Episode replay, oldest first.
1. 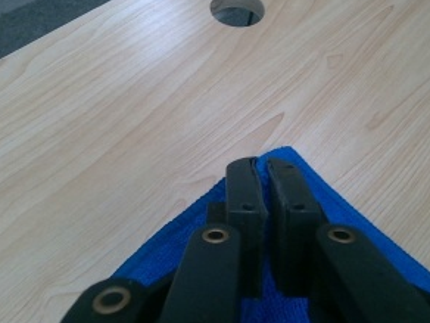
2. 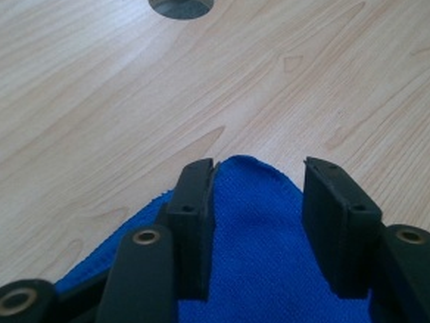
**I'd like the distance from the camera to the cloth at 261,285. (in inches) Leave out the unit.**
5.8

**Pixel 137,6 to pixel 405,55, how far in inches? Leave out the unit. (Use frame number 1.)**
9.3

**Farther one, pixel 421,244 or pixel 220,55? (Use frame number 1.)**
pixel 220,55

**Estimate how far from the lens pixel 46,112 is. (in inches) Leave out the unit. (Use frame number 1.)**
9.1

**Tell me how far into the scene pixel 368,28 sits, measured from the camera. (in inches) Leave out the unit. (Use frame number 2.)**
9.6

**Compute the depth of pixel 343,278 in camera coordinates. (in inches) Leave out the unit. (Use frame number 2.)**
3.0

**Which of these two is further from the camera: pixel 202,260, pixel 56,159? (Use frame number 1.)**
pixel 56,159

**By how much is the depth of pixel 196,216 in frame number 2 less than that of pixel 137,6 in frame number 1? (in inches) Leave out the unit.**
8.4

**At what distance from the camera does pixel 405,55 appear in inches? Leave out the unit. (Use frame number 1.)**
10.5

